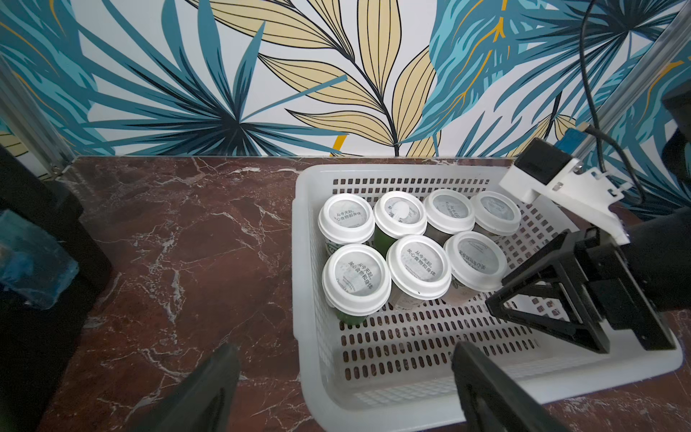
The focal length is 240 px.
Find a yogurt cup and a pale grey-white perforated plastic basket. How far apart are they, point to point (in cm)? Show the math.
Yogurt cup: pixel (416, 258), depth ≈ 27.8 cm
Pale grey-white perforated plastic basket: pixel (375, 369), depth ≈ 26.7 cm
Difference across the image ≈ 12.3 cm
Depth difference = 27.8 - 26.7 = 1.1 cm
Straight-line distance = sqrt(difference across the image^2 + depth difference^2) = sqrt(12.3^2 + 1.1^2) = 12.3 cm
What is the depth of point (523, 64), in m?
0.508
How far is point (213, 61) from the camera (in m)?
0.398
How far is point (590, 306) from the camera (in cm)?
18.1
